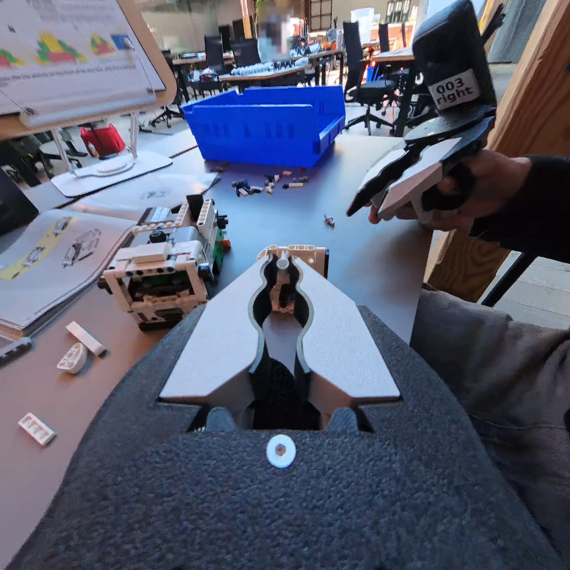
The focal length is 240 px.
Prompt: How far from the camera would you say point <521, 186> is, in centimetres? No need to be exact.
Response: 25 centimetres

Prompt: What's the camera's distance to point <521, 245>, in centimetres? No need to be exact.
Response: 28 centimetres

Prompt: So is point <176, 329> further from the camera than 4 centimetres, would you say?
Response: yes

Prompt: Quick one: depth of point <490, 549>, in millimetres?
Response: 38 millimetres

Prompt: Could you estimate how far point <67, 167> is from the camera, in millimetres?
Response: 494 millimetres

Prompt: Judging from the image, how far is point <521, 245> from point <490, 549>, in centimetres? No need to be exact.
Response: 35 centimetres

